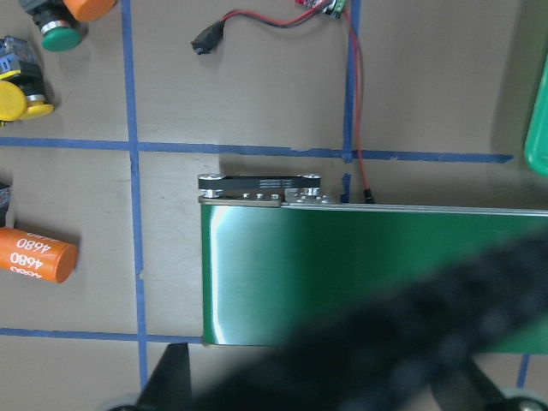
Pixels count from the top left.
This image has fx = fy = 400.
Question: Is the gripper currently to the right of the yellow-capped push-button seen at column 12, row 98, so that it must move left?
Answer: yes

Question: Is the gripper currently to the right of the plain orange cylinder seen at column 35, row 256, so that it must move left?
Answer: yes

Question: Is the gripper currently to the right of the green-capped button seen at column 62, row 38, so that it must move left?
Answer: yes

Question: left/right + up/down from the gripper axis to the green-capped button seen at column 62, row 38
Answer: 23.4 cm to the left / 20.1 cm up

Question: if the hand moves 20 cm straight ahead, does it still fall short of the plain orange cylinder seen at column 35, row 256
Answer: yes

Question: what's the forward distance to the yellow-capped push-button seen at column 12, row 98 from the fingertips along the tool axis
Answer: ~24.6 cm

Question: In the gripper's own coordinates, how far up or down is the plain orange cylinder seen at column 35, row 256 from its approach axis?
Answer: 2.7 cm down

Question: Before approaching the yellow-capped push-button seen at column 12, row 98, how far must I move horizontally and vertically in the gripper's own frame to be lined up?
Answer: 27.5 cm to the left / 13.8 cm up

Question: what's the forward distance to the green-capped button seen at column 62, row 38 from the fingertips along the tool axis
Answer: ~26.7 cm

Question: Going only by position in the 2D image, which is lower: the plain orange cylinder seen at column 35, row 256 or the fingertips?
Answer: the fingertips

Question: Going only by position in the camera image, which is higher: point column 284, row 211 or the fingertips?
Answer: point column 284, row 211

